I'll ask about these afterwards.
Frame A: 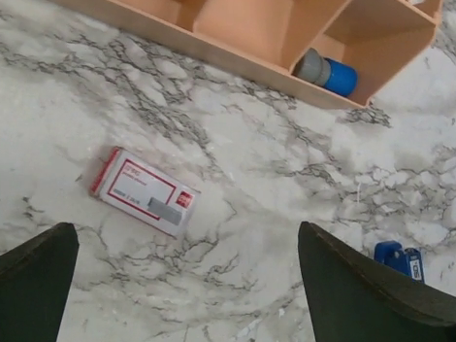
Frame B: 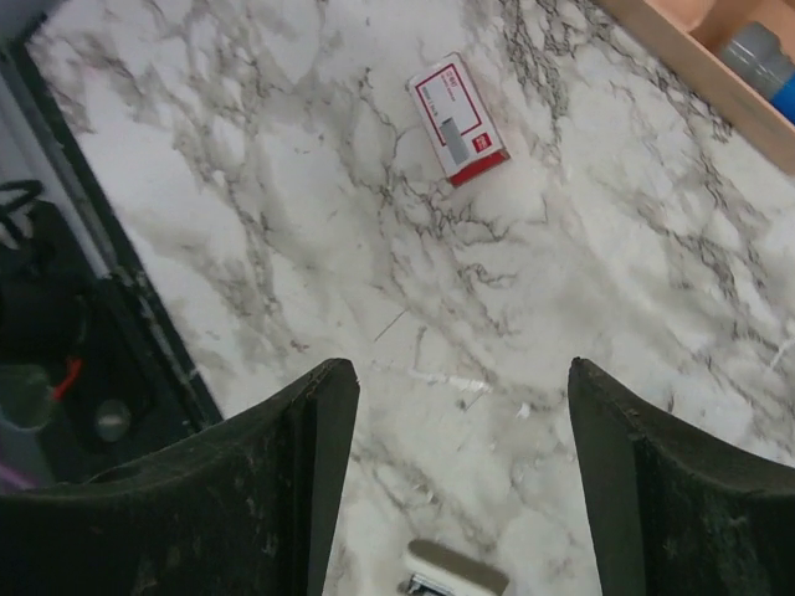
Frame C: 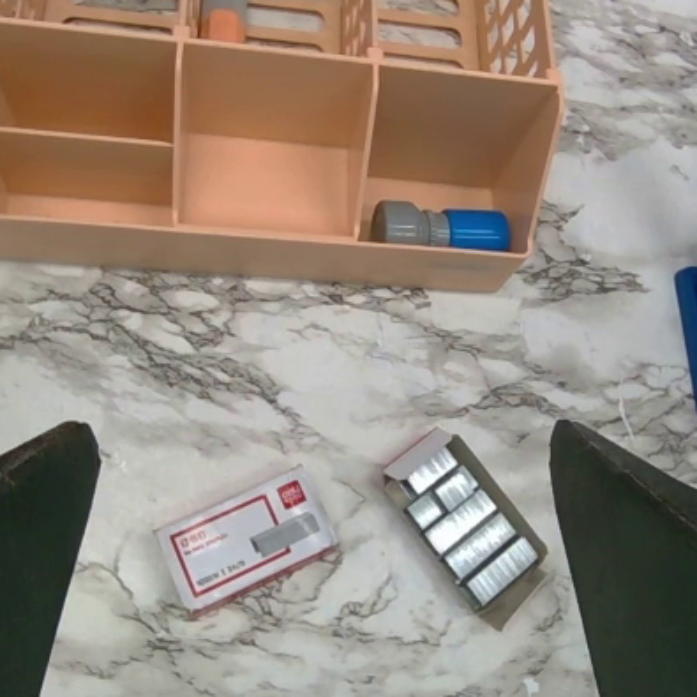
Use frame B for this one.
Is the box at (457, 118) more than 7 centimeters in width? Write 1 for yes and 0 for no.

0

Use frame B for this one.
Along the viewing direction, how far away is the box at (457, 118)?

About 31.2 centimeters.

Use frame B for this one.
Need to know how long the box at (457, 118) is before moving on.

About 7.0 centimeters.

